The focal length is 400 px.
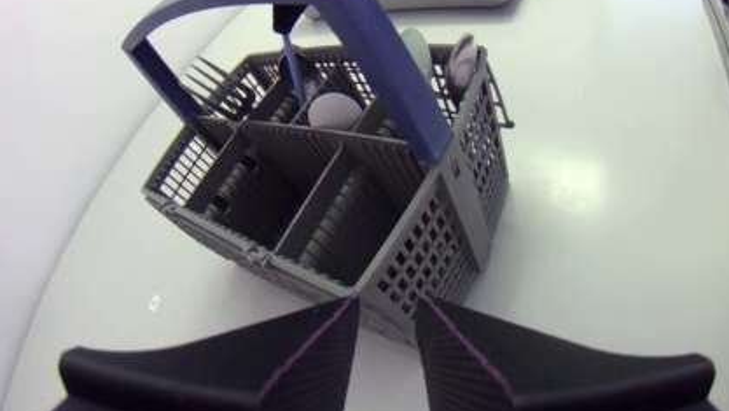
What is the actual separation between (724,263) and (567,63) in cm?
23.0

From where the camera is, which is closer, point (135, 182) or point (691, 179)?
point (691, 179)

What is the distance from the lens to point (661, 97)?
25.8cm

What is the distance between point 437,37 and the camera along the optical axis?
0.422 m

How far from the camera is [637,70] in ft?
0.928

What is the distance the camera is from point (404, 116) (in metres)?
0.147

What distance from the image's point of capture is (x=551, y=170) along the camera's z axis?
0.890ft

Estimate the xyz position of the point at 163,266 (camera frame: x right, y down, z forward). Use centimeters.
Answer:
(-22.7, 6.9, 40.3)

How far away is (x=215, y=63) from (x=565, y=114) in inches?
23.83

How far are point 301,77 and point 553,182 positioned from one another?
7.90 inches

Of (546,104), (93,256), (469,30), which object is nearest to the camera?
(546,104)

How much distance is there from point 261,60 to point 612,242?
304 mm

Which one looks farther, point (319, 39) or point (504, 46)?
point (319, 39)

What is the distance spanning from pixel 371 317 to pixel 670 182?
22.9cm

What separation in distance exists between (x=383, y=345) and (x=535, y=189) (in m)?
0.154

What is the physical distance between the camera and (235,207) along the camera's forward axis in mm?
276

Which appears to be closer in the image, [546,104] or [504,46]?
[546,104]

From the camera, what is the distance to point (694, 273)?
18.3 centimetres

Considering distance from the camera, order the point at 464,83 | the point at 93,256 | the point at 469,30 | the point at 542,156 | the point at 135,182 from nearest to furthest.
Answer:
the point at 464,83
the point at 542,156
the point at 469,30
the point at 93,256
the point at 135,182

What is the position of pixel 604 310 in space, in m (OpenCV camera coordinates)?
(0.144, 0.064, 0.203)

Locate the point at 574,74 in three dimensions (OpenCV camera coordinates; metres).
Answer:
(0.190, -0.120, 0.311)

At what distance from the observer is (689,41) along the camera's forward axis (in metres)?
0.272

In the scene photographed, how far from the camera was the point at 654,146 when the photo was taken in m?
0.241
